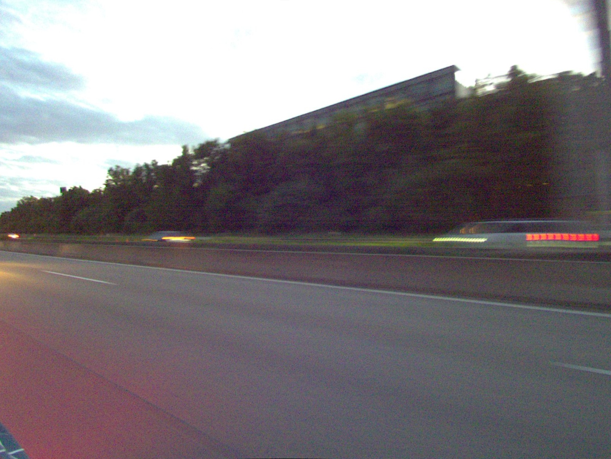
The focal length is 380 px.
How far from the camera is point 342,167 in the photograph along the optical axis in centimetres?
4327

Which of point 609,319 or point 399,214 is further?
point 399,214

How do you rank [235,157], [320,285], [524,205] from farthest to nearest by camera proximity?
[235,157]
[524,205]
[320,285]

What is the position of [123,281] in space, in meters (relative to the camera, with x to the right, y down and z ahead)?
(-5.84, 1.62, 11.93)

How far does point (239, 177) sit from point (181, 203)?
10127 mm

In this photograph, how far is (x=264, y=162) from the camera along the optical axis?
58033 mm

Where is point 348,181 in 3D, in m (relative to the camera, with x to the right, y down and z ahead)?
(4.53, -5.00, 41.11)

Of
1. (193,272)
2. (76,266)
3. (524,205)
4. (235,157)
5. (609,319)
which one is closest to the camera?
(609,319)

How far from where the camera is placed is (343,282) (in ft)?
35.6

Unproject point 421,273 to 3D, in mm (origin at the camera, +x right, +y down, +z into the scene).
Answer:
(2858, 1057, 9629)

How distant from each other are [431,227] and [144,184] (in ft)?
191

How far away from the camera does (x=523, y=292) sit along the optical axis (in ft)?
26.9

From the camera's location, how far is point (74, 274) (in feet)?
46.0

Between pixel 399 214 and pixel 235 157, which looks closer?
pixel 399 214

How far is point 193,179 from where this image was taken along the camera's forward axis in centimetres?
6059

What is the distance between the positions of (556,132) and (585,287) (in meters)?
29.3

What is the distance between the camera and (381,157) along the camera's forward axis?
43.7 metres

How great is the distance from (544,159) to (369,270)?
29600 mm

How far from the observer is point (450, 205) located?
3504 centimetres

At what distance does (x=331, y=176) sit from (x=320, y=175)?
1476mm

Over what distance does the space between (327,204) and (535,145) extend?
71.8 feet

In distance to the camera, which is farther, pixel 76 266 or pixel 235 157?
pixel 235 157

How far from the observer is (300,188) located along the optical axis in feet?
152
